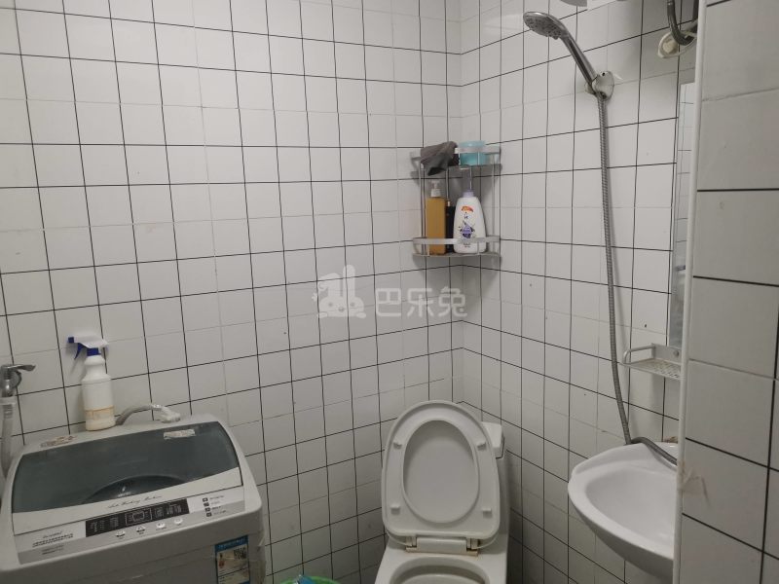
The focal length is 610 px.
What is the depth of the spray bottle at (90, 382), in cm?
151.9
